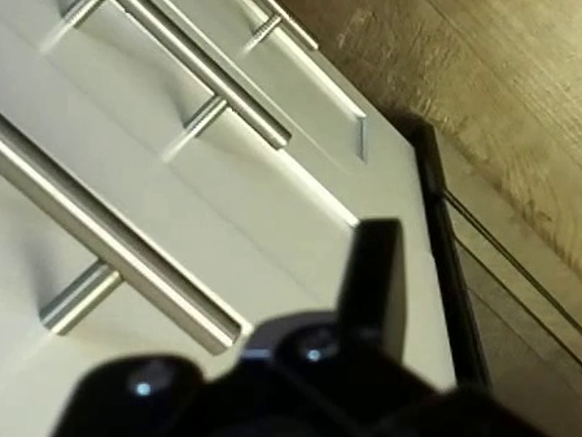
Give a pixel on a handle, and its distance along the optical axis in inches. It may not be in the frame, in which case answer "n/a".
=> (3, 141), 10.6 inches
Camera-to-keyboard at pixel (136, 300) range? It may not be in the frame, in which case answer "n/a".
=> n/a
